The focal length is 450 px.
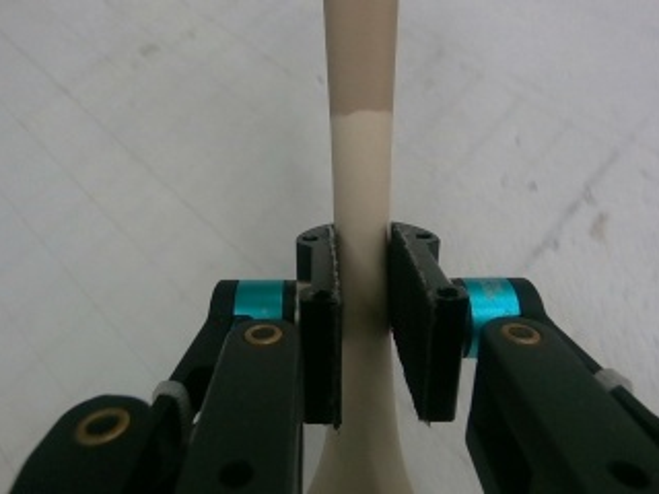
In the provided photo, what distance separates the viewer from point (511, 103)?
17.5 cm

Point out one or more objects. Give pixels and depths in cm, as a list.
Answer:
- spoon [365,155]: 9.5 cm

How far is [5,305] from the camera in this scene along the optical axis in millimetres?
153

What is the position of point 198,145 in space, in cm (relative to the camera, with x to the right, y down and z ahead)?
(-5.2, -4.1, 17.7)

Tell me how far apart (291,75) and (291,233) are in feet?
0.246

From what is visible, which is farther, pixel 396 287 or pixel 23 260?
pixel 23 260

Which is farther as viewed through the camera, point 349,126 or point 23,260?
point 23,260

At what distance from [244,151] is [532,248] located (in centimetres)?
11.0

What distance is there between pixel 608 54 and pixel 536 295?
153 millimetres

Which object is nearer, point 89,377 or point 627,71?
point 89,377

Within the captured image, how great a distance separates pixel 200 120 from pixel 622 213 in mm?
160

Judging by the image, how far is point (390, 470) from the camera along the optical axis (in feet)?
0.341

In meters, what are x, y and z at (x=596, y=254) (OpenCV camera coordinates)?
(0.086, 0.002, 0.147)

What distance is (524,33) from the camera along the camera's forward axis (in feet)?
0.621

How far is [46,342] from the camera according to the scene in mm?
146

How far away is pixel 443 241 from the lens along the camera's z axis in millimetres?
152

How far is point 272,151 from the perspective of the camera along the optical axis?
0.173m

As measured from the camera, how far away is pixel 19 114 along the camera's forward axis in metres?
0.191
